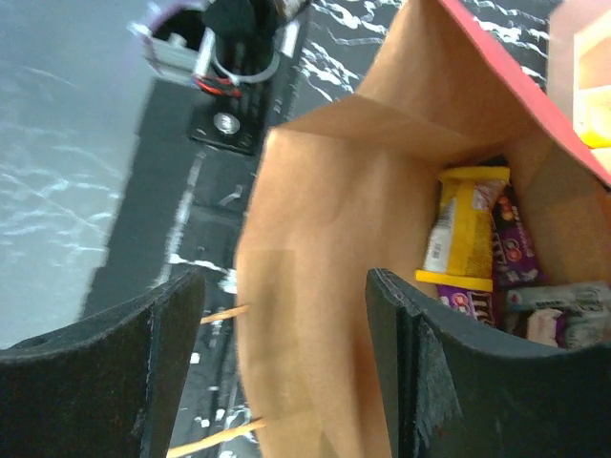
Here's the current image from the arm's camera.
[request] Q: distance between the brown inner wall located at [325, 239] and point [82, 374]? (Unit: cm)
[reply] ~23.2 cm
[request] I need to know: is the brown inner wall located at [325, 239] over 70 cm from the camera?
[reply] No
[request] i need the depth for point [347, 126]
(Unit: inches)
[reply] That's 8.7 in.
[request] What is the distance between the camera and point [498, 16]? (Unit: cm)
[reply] I'd say 48.9 cm.
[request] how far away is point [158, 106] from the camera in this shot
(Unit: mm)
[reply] I'd estimate 352 mm.
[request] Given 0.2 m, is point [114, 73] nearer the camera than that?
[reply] No
